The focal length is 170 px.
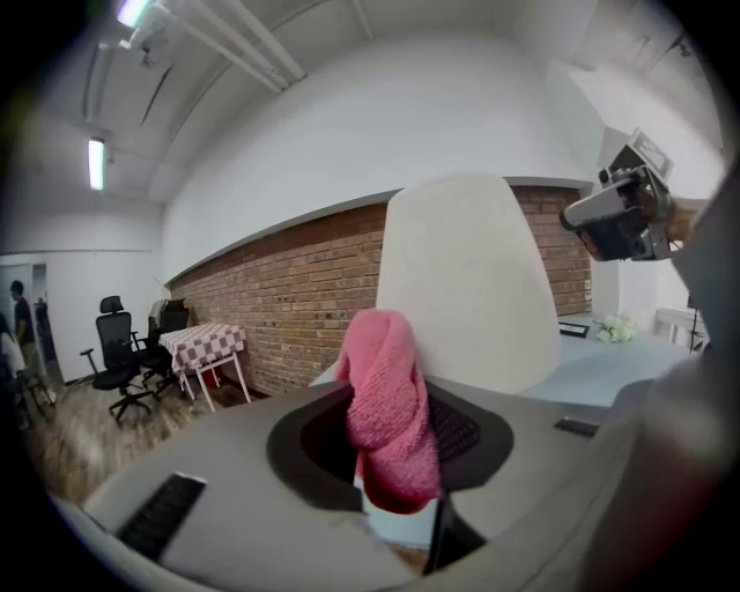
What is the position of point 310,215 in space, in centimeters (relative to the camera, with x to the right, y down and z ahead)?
(-37.6, -41.3, 85.6)

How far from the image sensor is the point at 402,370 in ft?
0.252

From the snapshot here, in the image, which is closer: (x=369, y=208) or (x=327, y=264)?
(x=369, y=208)

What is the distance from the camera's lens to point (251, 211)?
0.945m

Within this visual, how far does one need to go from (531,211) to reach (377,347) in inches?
40.07

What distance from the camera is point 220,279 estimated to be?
4.292 feet

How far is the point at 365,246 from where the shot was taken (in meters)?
0.889

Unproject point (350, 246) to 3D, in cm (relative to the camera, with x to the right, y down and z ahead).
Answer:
(-15.8, -24.4, 91.2)

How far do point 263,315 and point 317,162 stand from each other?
3.583 ft

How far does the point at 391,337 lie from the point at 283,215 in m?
1.063

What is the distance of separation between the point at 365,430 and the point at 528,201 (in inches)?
41.77

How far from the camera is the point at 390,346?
81mm

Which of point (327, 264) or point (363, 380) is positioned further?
point (327, 264)

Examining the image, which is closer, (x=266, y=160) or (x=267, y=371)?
(x=266, y=160)

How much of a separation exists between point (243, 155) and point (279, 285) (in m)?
1.122

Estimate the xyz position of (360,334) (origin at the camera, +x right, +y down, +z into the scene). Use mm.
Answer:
(-11, 23, 90)

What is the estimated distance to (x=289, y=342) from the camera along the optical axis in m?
1.101

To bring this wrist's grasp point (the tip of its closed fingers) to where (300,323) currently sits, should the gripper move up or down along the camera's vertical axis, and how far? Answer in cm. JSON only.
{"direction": "down", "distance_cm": 14.8}

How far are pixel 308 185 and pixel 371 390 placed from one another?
1034 millimetres

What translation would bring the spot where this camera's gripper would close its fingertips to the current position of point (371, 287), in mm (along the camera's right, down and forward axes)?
(-52, -78, 791)

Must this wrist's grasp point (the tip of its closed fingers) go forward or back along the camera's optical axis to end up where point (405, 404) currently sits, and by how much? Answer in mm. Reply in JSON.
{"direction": "back", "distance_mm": 38}

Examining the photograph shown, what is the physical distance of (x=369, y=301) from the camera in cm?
91.1

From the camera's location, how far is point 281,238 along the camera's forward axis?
1.042 metres

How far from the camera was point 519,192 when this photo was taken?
2.128 ft

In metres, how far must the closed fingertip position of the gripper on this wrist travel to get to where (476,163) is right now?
0.867

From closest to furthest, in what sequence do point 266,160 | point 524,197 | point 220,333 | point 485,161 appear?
point 485,161
point 524,197
point 266,160
point 220,333

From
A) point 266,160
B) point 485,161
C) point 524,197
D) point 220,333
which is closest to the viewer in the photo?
point 485,161
